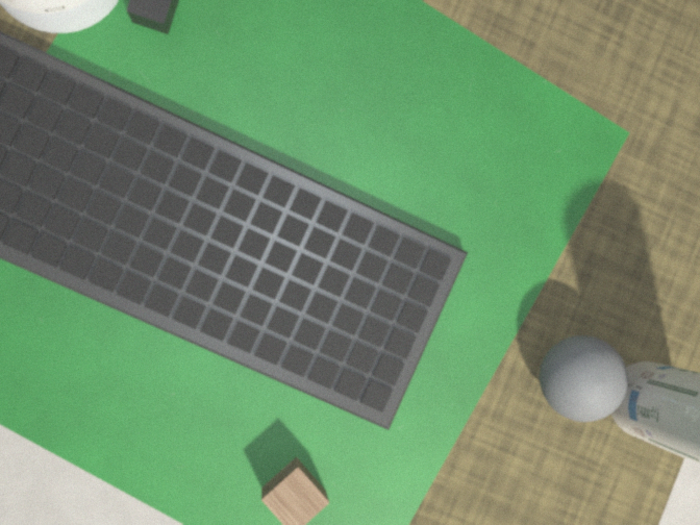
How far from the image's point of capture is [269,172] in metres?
0.54

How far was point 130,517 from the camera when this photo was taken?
4.509 feet

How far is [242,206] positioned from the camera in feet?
1.75

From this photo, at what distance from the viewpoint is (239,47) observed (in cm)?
55.2

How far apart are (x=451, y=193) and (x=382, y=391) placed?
5.61 inches

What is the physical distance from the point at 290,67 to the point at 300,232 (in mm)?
114

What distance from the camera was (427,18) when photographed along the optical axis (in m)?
0.57

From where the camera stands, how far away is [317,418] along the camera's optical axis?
1.815 ft

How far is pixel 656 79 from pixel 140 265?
0.38 meters

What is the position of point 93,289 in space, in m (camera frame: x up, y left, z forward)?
(-0.017, 0.162, 0.526)

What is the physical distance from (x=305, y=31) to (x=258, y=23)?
0.03 m

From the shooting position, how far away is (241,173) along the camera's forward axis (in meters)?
0.53

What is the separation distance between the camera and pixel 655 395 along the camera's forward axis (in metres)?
0.51

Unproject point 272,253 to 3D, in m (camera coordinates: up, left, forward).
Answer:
(0.006, 0.050, 0.535)

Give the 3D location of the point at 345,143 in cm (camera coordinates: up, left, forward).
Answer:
(8.1, 0.3, 55.9)

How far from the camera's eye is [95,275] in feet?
1.72

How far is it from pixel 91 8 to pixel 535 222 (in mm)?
323

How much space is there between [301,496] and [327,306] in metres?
0.12
